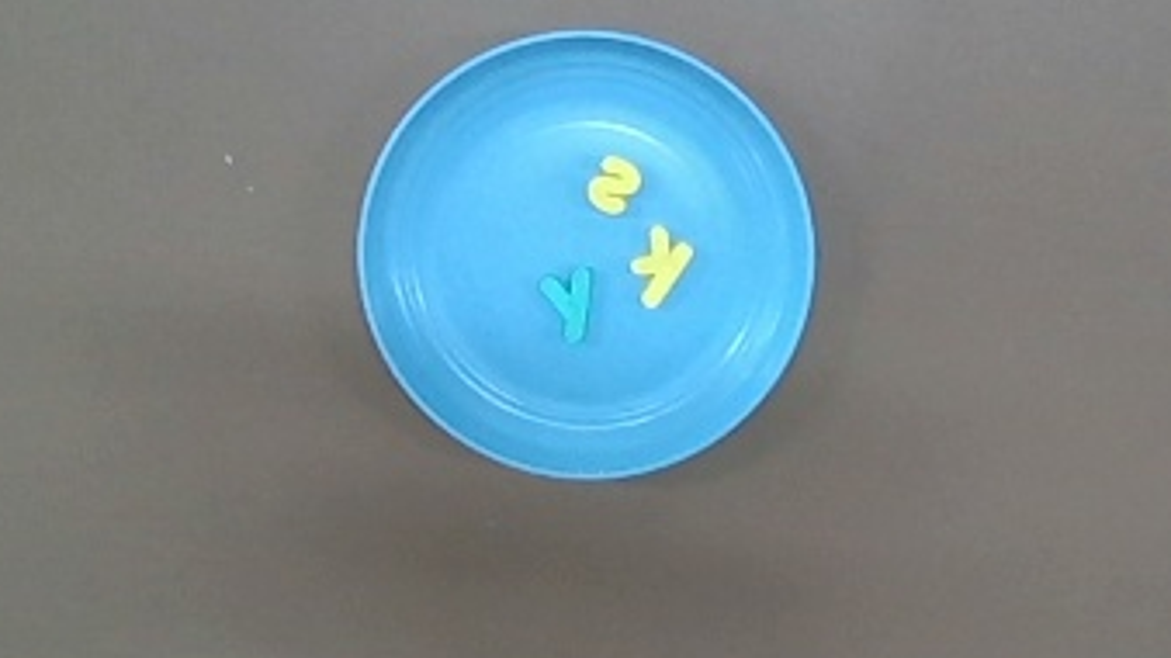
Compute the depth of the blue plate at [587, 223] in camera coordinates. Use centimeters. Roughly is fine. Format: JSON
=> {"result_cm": 60}
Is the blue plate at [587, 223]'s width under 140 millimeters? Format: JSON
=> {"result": false}
